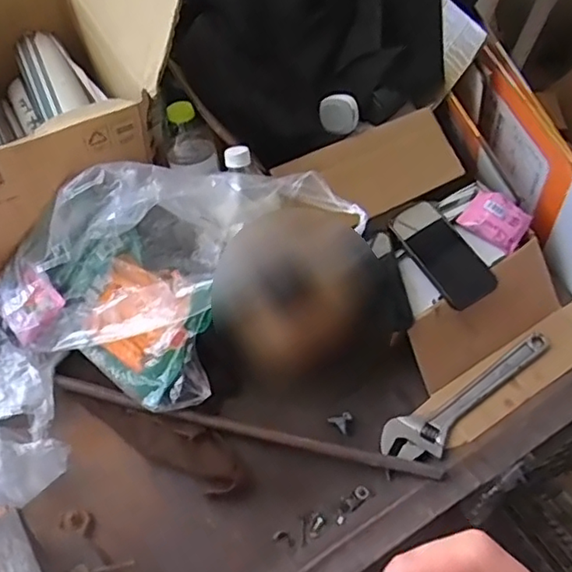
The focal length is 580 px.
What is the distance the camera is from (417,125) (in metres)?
0.870

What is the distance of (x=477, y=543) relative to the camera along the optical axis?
23.0 cm

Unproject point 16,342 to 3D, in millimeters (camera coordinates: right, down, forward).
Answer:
(-341, 72, 738)

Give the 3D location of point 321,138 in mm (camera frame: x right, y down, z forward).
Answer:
(51, -212, 838)

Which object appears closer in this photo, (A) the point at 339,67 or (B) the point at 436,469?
(B) the point at 436,469

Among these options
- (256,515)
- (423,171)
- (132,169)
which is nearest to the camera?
(132,169)

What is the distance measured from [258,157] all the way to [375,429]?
40.3 cm

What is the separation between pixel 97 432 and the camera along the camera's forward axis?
72.7 cm

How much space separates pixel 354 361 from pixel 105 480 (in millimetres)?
347

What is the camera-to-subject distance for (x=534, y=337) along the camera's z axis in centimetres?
85.2

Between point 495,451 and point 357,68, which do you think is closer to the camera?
point 495,451

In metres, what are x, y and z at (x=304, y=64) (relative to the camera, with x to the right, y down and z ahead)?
(0.027, -0.328, 0.862)

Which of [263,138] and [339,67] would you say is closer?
[263,138]

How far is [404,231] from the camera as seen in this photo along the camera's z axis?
2.697 ft

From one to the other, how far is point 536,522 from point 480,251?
2.232 ft

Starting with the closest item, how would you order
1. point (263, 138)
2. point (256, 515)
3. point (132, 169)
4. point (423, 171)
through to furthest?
point (132, 169) < point (256, 515) < point (263, 138) < point (423, 171)

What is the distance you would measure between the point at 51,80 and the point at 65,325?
1.091ft

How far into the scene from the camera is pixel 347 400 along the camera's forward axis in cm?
78.2

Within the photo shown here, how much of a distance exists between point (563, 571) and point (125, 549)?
959mm

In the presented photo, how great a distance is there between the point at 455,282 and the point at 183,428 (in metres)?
0.414

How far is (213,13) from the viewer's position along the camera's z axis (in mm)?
786

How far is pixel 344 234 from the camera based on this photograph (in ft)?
2.459

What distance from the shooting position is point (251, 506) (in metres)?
0.713
